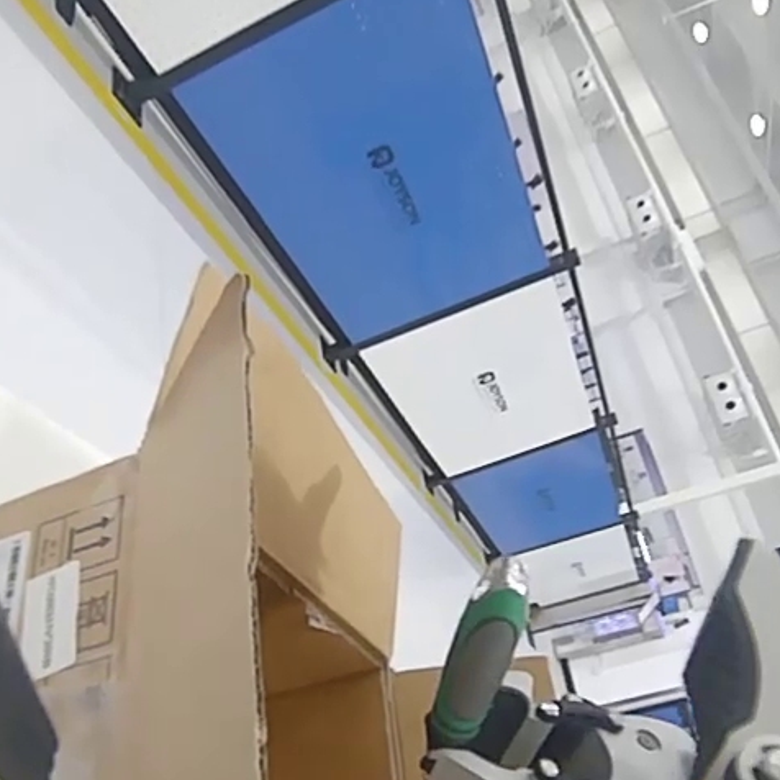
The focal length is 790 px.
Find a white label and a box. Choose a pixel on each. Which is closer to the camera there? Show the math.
White label: at (51, 595), depth ≈ 33.9 cm
Box: at (226, 697), depth ≈ 20.5 cm
Comparison: 20.5 < 33.9
Closer to the camera: box
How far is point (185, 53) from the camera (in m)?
2.225
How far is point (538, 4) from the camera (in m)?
7.044
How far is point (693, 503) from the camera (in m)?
6.687
